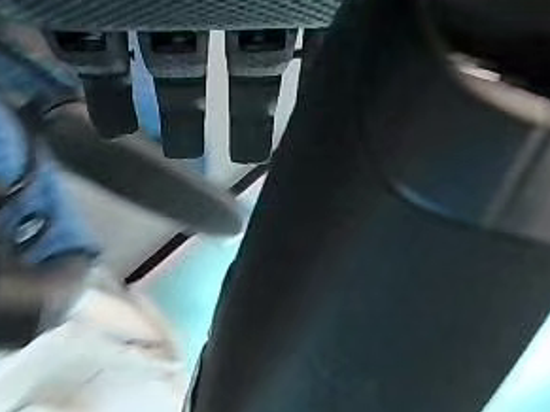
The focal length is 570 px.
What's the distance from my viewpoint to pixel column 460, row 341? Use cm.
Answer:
5.4 cm.
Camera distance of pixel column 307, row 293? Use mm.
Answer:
55 mm.
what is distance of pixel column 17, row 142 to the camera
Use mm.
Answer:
244 mm.
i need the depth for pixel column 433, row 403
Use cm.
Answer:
5.8 cm.
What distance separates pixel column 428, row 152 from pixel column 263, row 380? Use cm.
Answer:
2.9 cm.
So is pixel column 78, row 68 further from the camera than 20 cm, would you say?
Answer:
No.
